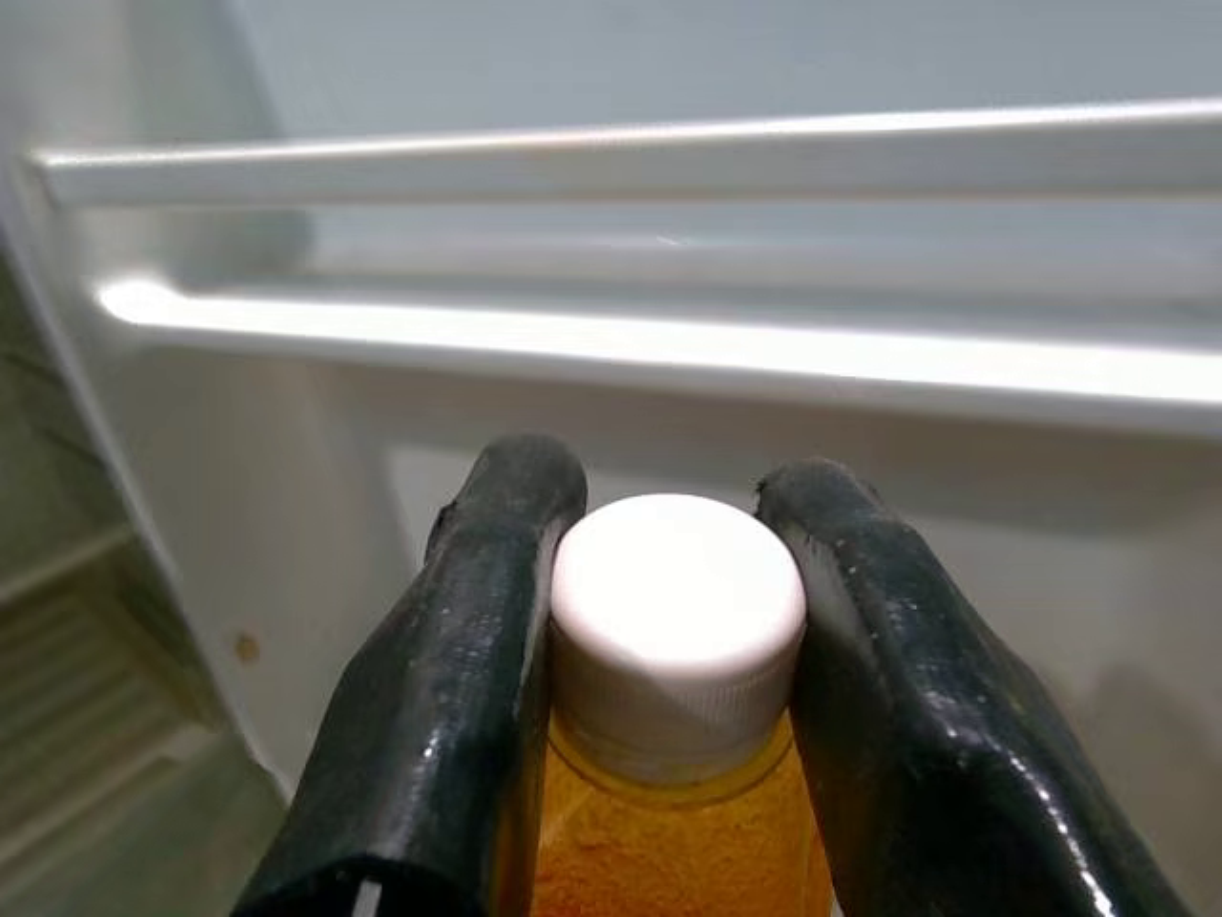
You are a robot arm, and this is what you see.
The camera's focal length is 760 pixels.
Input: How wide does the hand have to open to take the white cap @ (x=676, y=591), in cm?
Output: About 2.4 cm
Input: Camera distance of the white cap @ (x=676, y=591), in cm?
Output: About 7.6 cm
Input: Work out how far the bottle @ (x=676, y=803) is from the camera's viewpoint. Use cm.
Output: About 7.8 cm
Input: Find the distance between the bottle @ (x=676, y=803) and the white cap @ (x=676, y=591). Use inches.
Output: About 0.9 in
